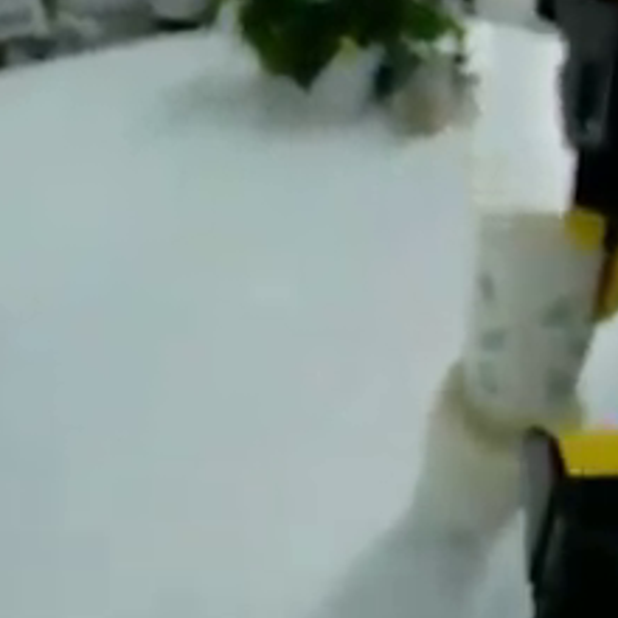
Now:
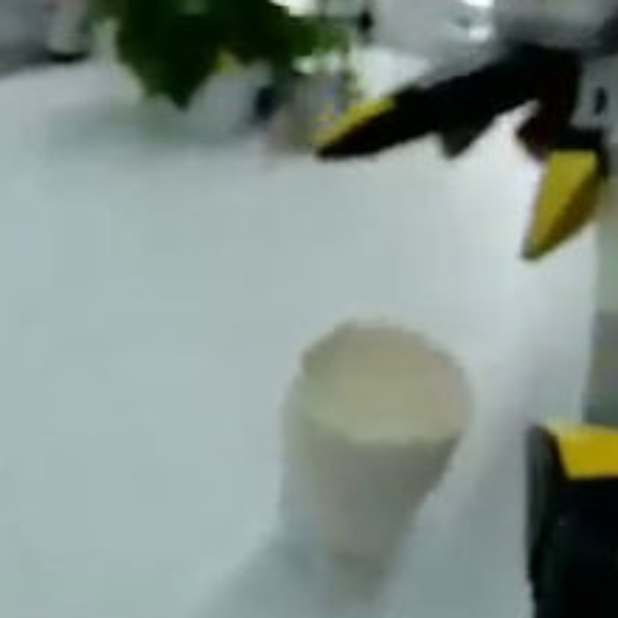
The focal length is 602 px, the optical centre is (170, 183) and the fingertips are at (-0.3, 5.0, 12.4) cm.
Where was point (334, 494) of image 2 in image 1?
[448, 481]
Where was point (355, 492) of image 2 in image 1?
[466, 480]
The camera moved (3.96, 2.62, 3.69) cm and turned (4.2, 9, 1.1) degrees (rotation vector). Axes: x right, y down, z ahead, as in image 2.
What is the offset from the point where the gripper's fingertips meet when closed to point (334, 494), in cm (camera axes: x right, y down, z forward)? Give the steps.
In image 1: (448, 481)
Lens distortion: too large to triangulate
Estimated depth: about 19.8 cm
Right of the camera: about 6.2 cm
Down from the camera: about 11.7 cm
Offset = (right, down, depth) - fingertips = (6.2, 11.7, 19.8) - (-0.3, 5.0, 12.4) = (6.5, 6.7, 7.4) cm
Is that point where the fingertips would close? no
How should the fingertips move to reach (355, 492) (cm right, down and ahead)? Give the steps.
In image 1: (466, 480)
Lens distortion: too large to triangulate
Estimated depth: about 19.3 cm
Right of the camera: about 6.8 cm
Down from the camera: about 11.4 cm
Offset = (right, down, depth) - fingertips = (6.8, 11.4, 19.3) - (-0.3, 5.0, 12.4) = (7.1, 6.4, 6.9) cm
Is that point where the fingertips would close? no
